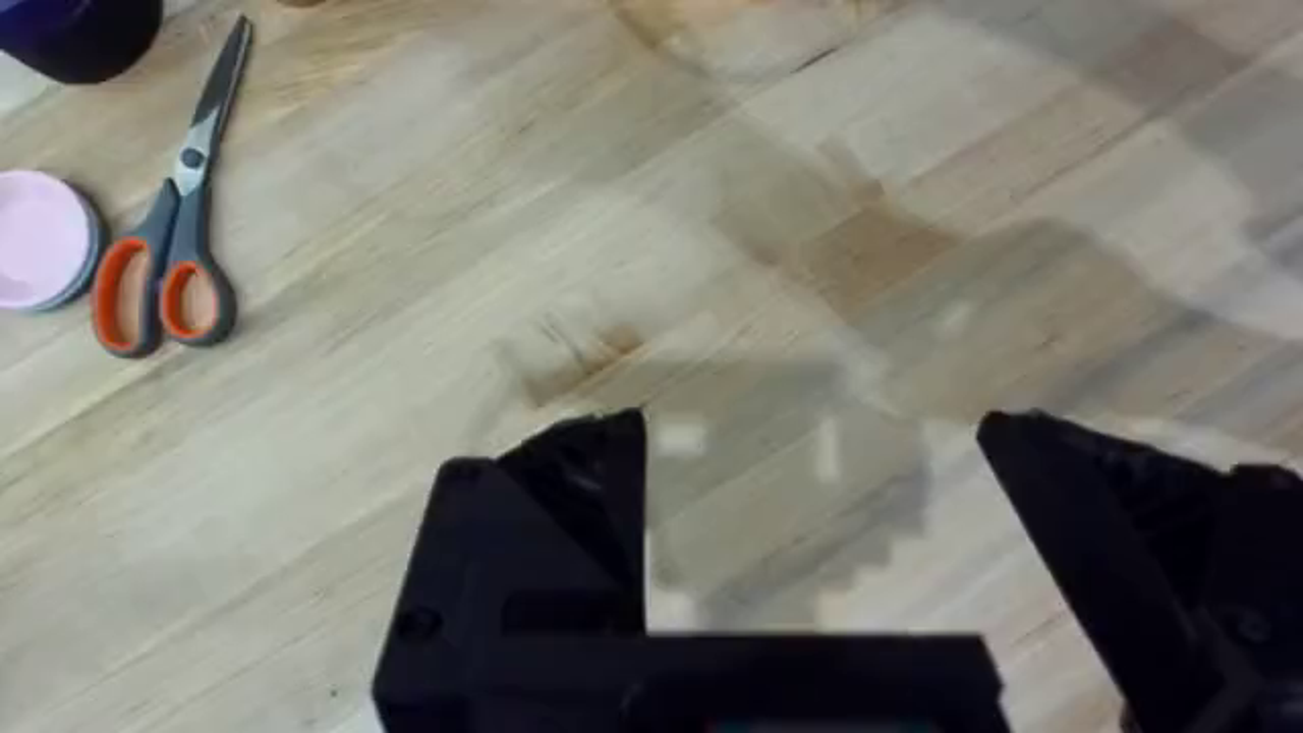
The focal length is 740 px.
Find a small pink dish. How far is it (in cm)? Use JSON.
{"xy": [37, 237], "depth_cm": 42.4}
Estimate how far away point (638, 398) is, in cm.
42.2
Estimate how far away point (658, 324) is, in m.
0.42
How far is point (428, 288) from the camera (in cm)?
43.0
